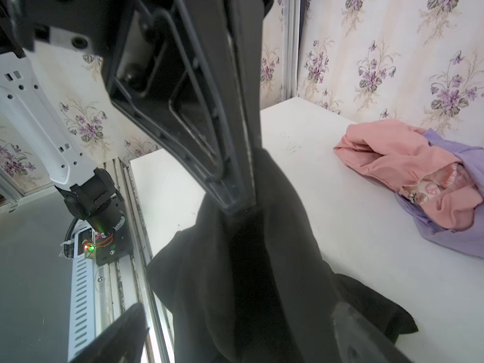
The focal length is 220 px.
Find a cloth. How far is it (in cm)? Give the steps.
Pixel: (384, 148)
Edges: (350, 125), (475, 206)
Size in the image = sqrt((475 - 350)**2 + (206 - 125)**2) = 149 px
Actual size ~ 30.8 cm
Distance = focal length * actual size / size in the image = 220 * 30.8 / 149 = 45.5 cm
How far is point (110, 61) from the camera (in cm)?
9.2
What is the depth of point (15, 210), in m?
0.607
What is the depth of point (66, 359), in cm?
33.0
